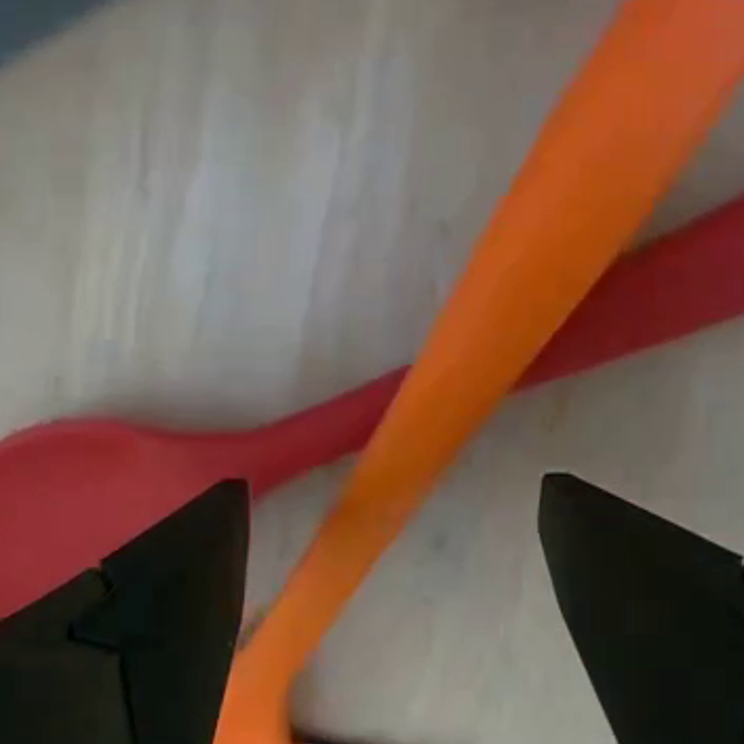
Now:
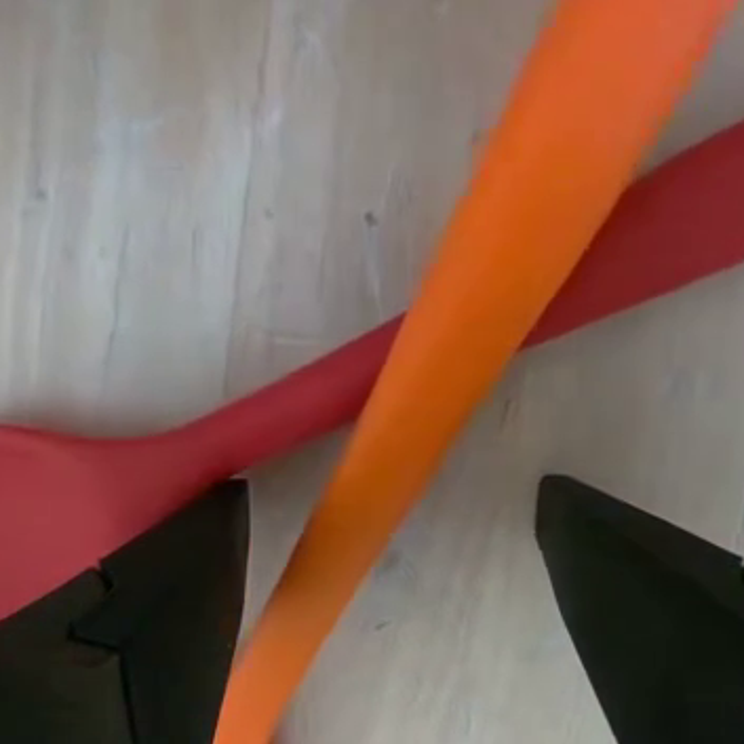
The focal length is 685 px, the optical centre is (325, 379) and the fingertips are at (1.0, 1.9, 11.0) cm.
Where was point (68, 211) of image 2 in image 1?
[167, 215]
